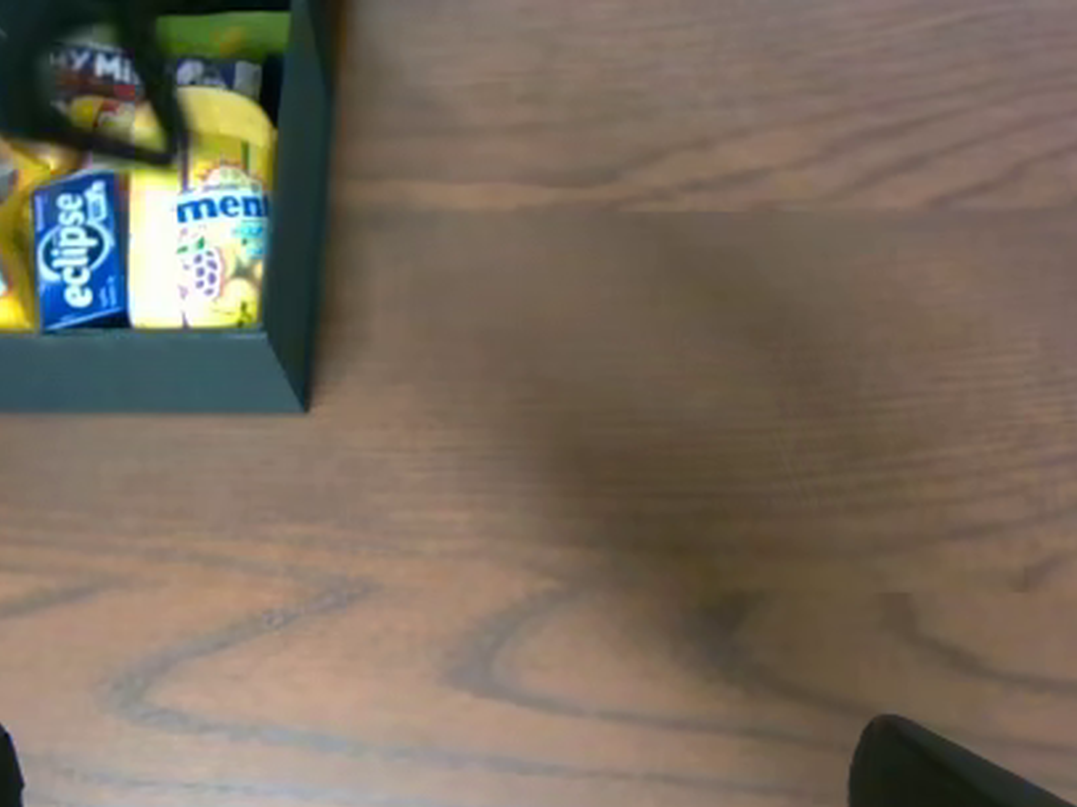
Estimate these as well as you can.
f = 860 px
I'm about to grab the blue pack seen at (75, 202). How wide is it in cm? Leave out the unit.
3.6
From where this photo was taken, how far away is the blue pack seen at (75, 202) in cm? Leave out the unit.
35.3
